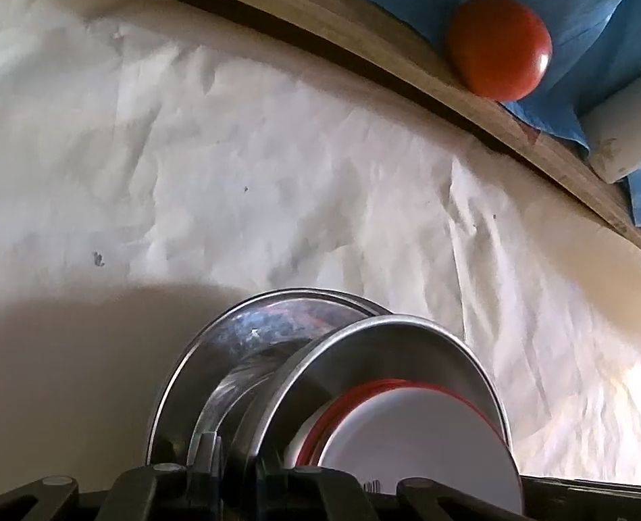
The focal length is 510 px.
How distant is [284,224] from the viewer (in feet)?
0.871

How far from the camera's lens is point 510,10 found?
27.3 centimetres

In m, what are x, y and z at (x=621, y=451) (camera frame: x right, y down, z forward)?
(0.288, 0.162, 0.384)

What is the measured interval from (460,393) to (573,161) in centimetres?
27.7

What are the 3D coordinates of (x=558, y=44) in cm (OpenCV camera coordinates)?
(18.7, -16.8, 33.2)

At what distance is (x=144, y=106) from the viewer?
9.68 inches

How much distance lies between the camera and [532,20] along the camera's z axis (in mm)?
275

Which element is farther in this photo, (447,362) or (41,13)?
(41,13)

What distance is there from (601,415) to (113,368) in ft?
1.297

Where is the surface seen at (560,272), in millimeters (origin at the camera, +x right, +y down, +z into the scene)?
(220, 5, 423)

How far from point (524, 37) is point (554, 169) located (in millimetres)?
119

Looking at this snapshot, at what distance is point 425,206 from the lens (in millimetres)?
341

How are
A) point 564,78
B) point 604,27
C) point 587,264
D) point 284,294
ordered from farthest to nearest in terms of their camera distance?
point 587,264 → point 564,78 → point 604,27 → point 284,294

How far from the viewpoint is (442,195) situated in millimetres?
354

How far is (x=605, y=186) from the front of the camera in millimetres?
405

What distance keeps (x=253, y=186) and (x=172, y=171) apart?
1.76 inches

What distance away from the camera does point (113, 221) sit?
209mm

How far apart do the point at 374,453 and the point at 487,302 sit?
21.1 cm

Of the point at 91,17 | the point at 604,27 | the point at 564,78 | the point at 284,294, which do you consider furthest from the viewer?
the point at 564,78

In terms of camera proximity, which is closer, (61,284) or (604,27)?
(61,284)

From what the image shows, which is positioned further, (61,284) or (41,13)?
(41,13)

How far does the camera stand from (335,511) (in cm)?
8.1

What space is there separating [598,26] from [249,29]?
25.6 cm
